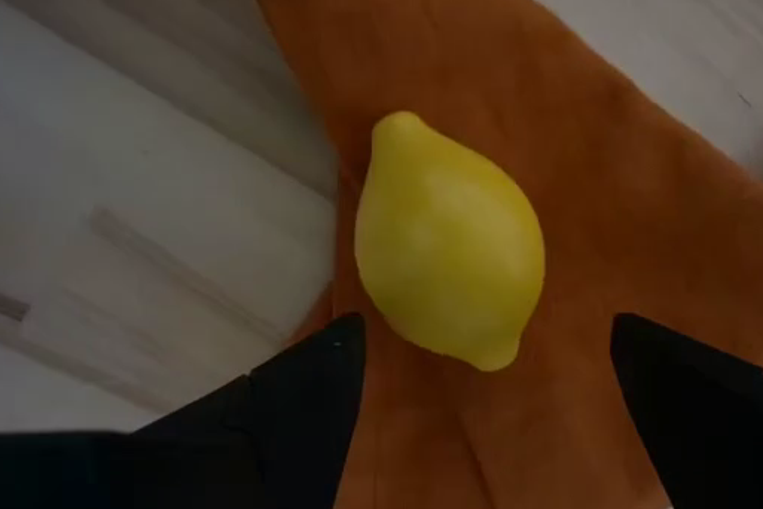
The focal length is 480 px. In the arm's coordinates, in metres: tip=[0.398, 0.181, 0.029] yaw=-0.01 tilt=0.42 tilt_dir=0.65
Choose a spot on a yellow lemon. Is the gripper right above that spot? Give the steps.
Yellow lemon: at (446, 262)
Going straight down, the gripper lands at: (490, 340)
Offset right in the picture ≈ -0.012 m
Offset up in the picture ≈ 0.018 m
Picture right, in the arm's axes = (cos(yaw), sin(yaw)) = (cos(-0.01), sin(-0.01)) = (1.000, -0.010)
Picture up, in the arm's axes = (-sin(yaw), cos(yaw)) = (0.010, 1.000)
Move = offset right * picture right + offset up * picture up = -0.012 * (1.000, -0.010) + 0.018 * (0.010, 1.000) = (-0.012, 0.018) m
Goal = tip + move = (0.398, 0.181) + (-0.012, 0.018) = (0.386, 0.199) m
Distance to move = sqrt((-0.012)^2 + 0.018^2) = 0.022 m
Lined up (within 0.02 m)? 0.022 >= 0.02, so no
